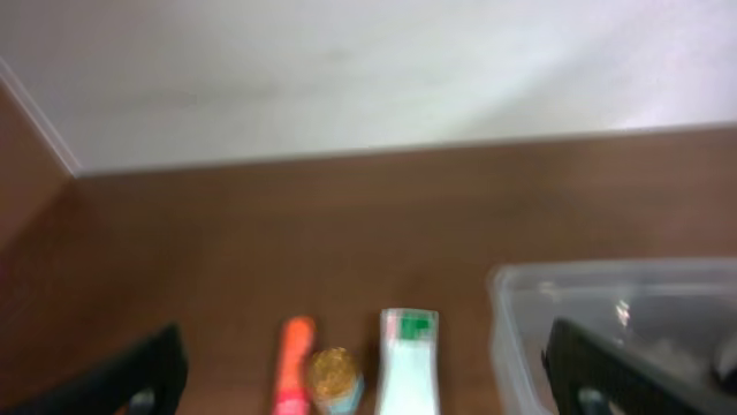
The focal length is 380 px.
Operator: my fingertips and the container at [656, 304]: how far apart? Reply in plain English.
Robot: Around 14.6 inches to the container at [656, 304].
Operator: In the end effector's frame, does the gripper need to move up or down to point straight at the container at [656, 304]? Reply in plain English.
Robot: Shift down.
